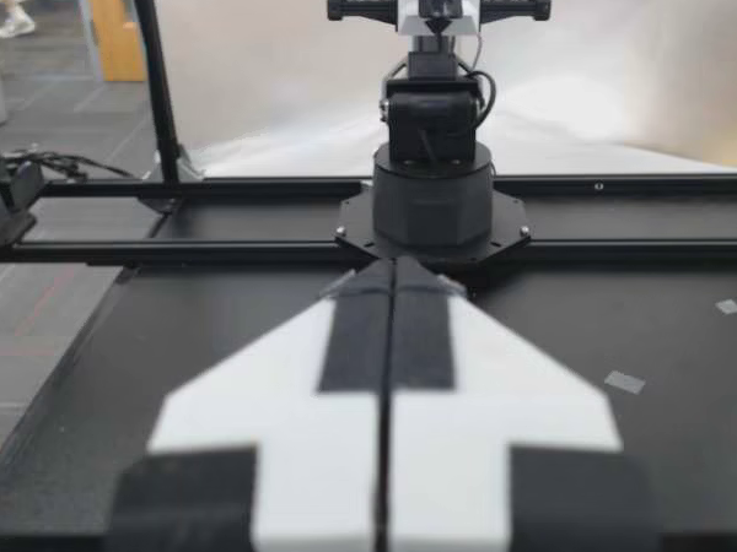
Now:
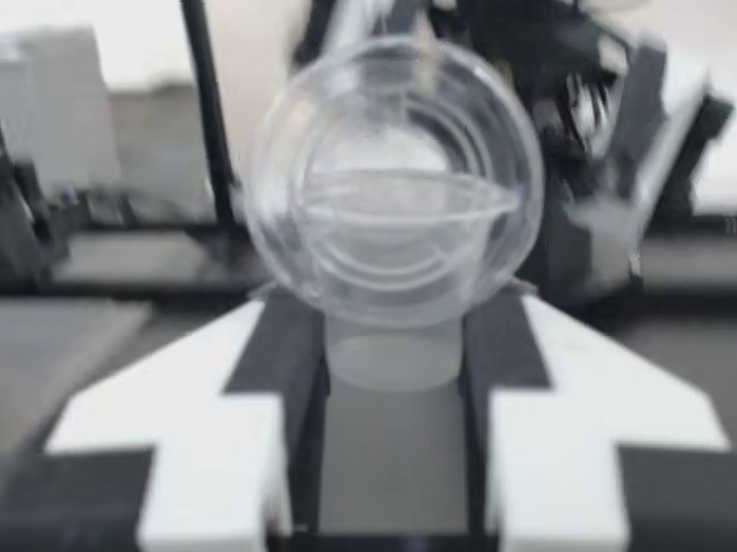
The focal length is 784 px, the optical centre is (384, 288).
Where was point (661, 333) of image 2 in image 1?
[543, 283]
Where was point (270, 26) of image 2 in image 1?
[206, 7]
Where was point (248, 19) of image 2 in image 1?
[186, 0]
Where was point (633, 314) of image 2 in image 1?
[522, 267]
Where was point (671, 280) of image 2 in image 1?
[551, 239]
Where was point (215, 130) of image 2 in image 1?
[162, 104]
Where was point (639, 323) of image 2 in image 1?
[527, 275]
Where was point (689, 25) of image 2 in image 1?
[567, 15]
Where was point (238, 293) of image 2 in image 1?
[200, 255]
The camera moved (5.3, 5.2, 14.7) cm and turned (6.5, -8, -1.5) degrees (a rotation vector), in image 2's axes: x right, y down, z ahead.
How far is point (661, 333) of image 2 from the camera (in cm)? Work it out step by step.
Same point in image 1: (543, 283)
Lens distortion: small
With the camera's turn undone = (543, 283) rotated by (-6.5, 8, 1.5) degrees = (661, 380)
Parallax in y = 380 - 333 = 47 px
Pixels from centre = 380 - 288 = 92 px
Depth = (focal length * move down - pixels from centre * move ahead) / parallax = (784 * 5.2 - 92 * 14.7) / 47 = (4076.8 - 1352.4) / 47 = 2724.4 / 47 = 58.0 cm
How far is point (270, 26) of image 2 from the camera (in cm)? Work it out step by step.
Same point in image 1: (206, 7)
Lens distortion: small
With the camera's turn undone = (206, 7) rotated by (-6.5, 8, 1.5) degrees = (328, 106)
Parallax in y = 106 - 26 = 80 px
Pixels from centre = 106 - 288 = -182 px
Depth = (focal length * move down - pixels from centre * move ahead) / parallax = (784 * 5.2 - (-182) * 14.7) / 80 = (4076.8 - (-2675.4)) / 80 = 6752.2 / 80 = 84.4 cm
